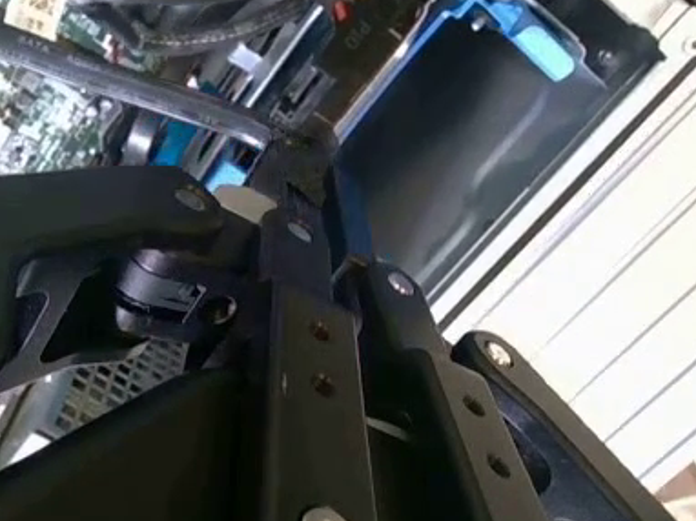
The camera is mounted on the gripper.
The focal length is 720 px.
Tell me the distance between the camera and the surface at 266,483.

Roughly 6.8 cm

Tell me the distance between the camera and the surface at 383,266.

Roughly 13.0 cm

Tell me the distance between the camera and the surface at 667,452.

Roughly 45.2 cm

